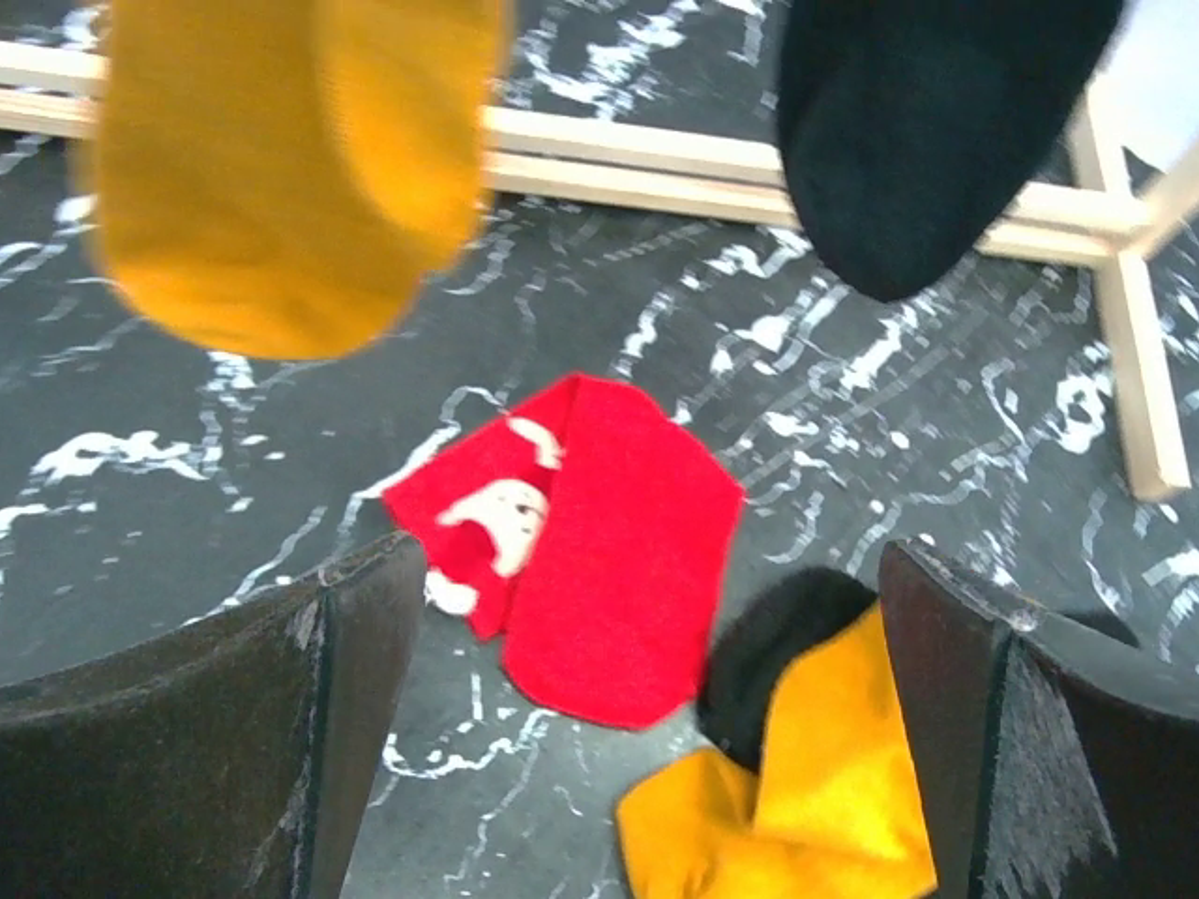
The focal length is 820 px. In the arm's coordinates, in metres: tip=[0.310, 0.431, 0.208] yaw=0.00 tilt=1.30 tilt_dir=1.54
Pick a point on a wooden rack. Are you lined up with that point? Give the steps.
Wooden rack: at (1095, 225)
Spot straight below the gripper: (612, 696)
Gap right in the image ~ 0.230 m
Gap up in the image ~ 0.222 m
Image right, in the arm's axes = (cos(yaw), sin(yaw)) = (cos(0.00), sin(0.00)) = (1.000, 0.000)
Image up, in the arm's axes = (-sin(yaw), cos(yaw)) = (0.000, 1.000)
Move = gap right * image right + gap up * image up = 0.230 * (1.000, 0.000) + 0.222 * (0.000, 1.000) = (0.230, 0.222) m
Goal = tip + move = (0.310, 0.431) + (0.230, 0.222) = (0.540, 0.653) m
Length of the move = sqrt(0.230**2 + 0.222**2) = 0.320 m
Lined up (within 0.02 m)? 0.320 >= 0.02, so no
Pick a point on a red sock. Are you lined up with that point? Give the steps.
Red sock: at (615, 609)
Spot straight below the gripper: (612, 696)
Gap right in the image ~ 0.000 m
Gap up in the image ~ 0.034 m
Image right, in the arm's axes = (cos(yaw), sin(yaw)) = (cos(0.00), sin(0.00)) = (1.000, 0.000)
Image up, in the arm's axes = (-sin(yaw), cos(yaw)) = (0.000, 1.000)
Move = gap right * image right + gap up * image up = 0.000 * (1.000, 0.000) + 0.034 * (0.000, 1.000) = (0.000, 0.034) m
Goal = tip + move = (0.310, 0.431) + (0.000, 0.034) = (0.310, 0.465) m
Length of the move = sqrt(0.000**2 + 0.034**2) = 0.034 m
Lined up (within 0.02 m)? 0.034 >= 0.02, so no
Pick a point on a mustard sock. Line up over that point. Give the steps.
Mustard sock: at (814, 832)
Spot straight below the gripper: (612, 696)
Gap right in the image ~ 0.067 m
Gap up in the image ~ -0.048 m
Image right, in the arm's axes = (cos(yaw), sin(yaw)) = (cos(0.00), sin(0.00)) = (1.000, 0.000)
Image up, in the arm's axes = (-sin(yaw), cos(yaw)) = (0.000, 1.000)
Move = gap right * image right + gap up * image up = 0.067 * (1.000, 0.000) + (-0.048) * (0.000, 1.000) = (0.067, -0.048) m
Goal = tip + move = (0.310, 0.431) + (0.067, -0.048) = (0.377, 0.383) m
Length of the move = sqrt(0.067**2 + (-0.048)**2) = 0.082 m
Lined up to begin with (within 0.02 m)? 0.082 >= 0.02, so no
